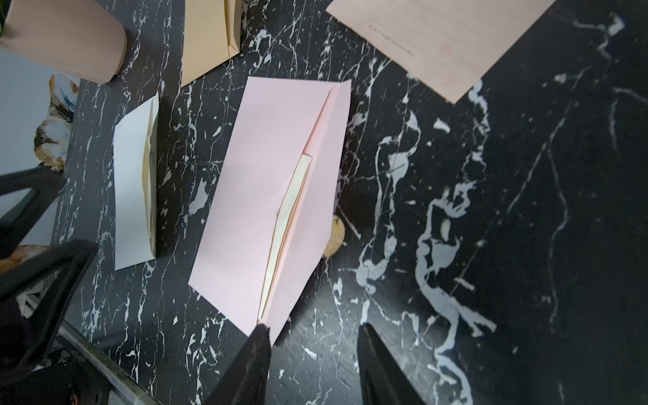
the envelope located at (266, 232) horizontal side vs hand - Left.
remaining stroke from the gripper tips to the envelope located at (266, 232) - 113 millimetres.
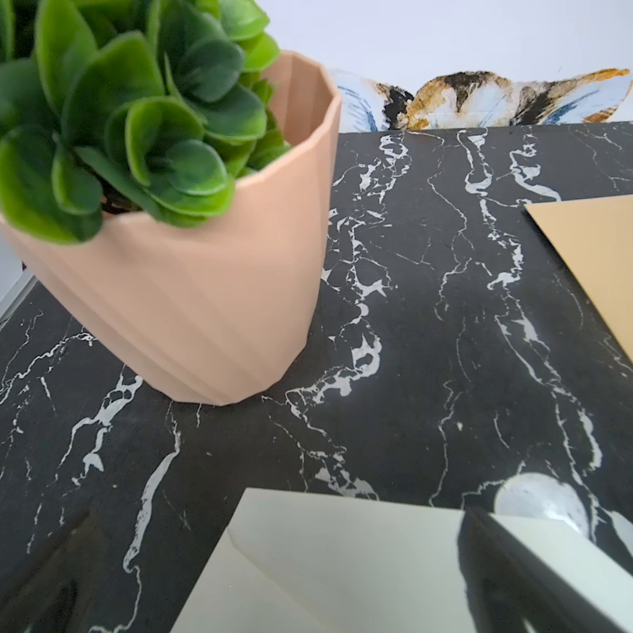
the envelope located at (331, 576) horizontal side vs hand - Right.
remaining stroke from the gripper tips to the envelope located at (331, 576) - 22 millimetres.
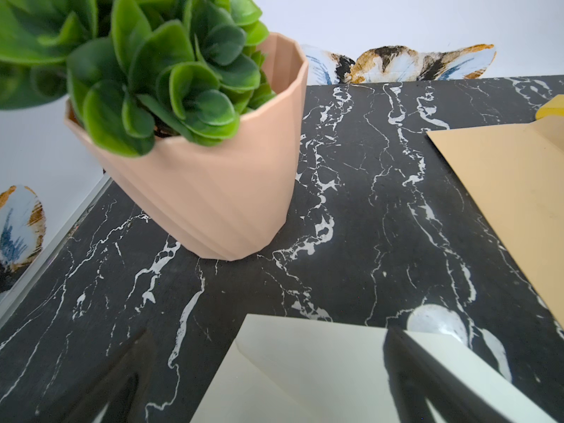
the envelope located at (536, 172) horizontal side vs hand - Right.
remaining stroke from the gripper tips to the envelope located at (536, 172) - 142 millimetres.
